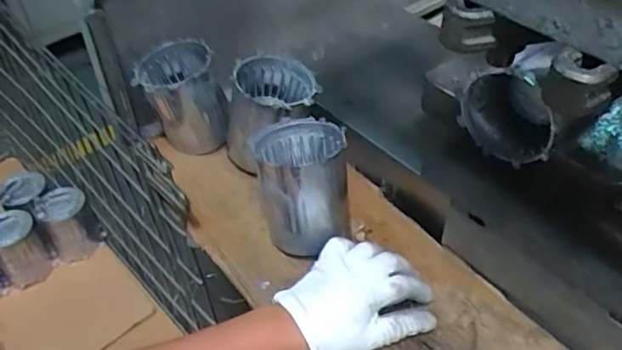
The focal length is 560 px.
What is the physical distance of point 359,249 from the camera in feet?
1.773

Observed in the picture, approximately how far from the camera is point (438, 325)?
53.1 centimetres

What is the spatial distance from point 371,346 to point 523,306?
165 millimetres

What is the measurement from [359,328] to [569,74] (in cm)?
28.3

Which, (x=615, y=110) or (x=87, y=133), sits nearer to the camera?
(x=615, y=110)

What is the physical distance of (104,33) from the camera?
2.081 feet

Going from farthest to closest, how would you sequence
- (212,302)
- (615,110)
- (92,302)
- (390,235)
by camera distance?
1. (92,302)
2. (212,302)
3. (390,235)
4. (615,110)

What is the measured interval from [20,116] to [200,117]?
0.650m

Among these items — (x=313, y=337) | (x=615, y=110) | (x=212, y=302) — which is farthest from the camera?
(x=212, y=302)

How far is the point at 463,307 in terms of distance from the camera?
55.1 cm

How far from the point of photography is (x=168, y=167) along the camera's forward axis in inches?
22.28

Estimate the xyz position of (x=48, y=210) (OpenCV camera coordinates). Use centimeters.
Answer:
(-46.9, 6.3, 100.3)

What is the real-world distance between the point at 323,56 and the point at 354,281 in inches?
15.50

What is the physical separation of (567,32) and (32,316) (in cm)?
108.5

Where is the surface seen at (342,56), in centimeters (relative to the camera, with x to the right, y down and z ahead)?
(4.6, -17.2, 81.1)

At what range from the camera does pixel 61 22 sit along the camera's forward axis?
0.656 metres

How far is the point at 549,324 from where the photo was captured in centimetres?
53.3

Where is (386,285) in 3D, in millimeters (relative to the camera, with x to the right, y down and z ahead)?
(68, 100, 509)

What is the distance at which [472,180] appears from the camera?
0.540 meters

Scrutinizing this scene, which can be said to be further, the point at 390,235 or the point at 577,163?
the point at 390,235

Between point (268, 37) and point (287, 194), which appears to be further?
point (268, 37)

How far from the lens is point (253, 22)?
73.8cm
